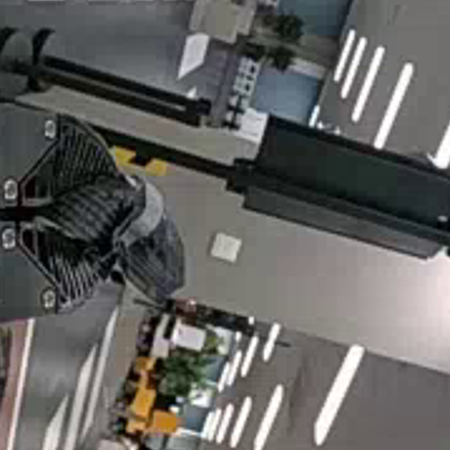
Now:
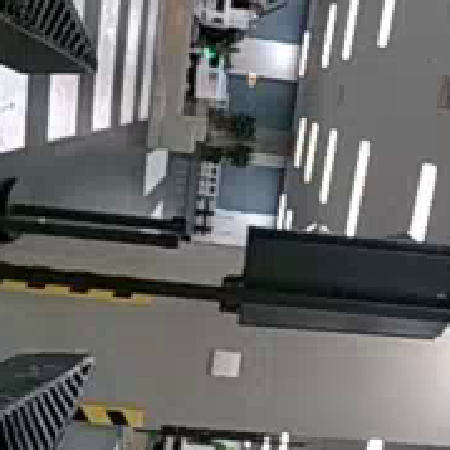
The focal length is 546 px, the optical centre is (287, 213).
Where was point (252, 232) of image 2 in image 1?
[271, 121]
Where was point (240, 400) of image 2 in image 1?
[235, 286]
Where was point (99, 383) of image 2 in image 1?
hidden
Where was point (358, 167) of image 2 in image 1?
[396, 90]
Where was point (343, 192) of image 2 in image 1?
[376, 113]
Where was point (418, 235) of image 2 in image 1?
[439, 164]
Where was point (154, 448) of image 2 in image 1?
[150, 321]
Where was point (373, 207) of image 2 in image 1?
[401, 134]
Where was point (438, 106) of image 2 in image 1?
out of view
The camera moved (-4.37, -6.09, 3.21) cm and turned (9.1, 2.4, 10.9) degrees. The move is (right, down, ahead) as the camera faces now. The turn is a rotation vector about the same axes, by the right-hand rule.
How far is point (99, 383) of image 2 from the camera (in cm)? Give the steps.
Same point in image 1: hidden, so can't triangulate
Depth ≈ 243.8 cm
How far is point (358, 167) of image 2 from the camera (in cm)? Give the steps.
Same point in image 1: (396, 90)
Lens distortion: small
Corrected for the turn = (396, 90) rotated by (-9.1, -2.4, -10.9) degrees = (354, 163)
Shift in x = 354 - 358 = -4 px, too small to triangulate
Depth ≈ 680.2 cm
